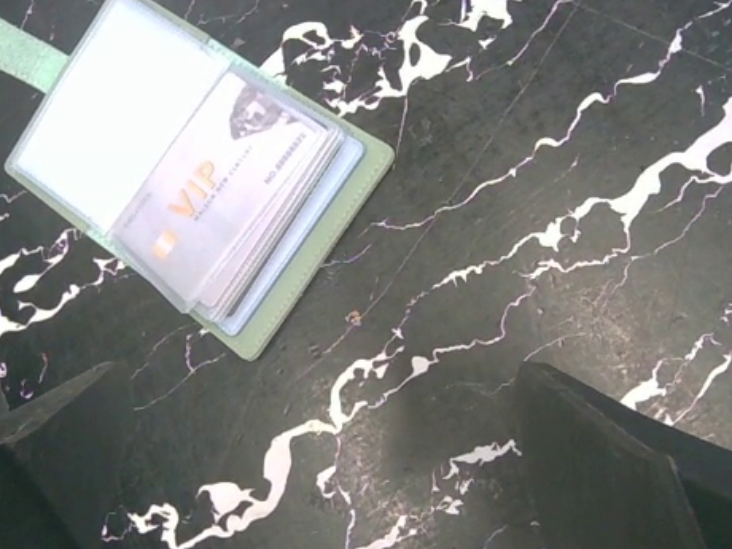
Operator: How far is the silvery VIP card at pixel 231,194 from where the picture was taken? Answer in cm.
Robot: 28.0 cm
Operator: Determine the distance from point 573,395 to the silvery VIP card at pixel 231,194. Answer in cm.
Robot: 18.9 cm
Operator: Let me know the depth of point 228,220. Answer in cm.
Robot: 27.8 cm
Operator: Point 573,395 closer than point 132,330? Write 1 for yes and 0 for no.
Robot: 1
Operator: What distance is there between point 132,330 and point 180,510? Answer in cm.
Robot: 8.0 cm
Operator: Point 180,510 is how far from the camera? Answer in cm.
Robot: 28.2 cm
Operator: Point 715,132 — depth? Answer in cm.
Robot: 25.5 cm
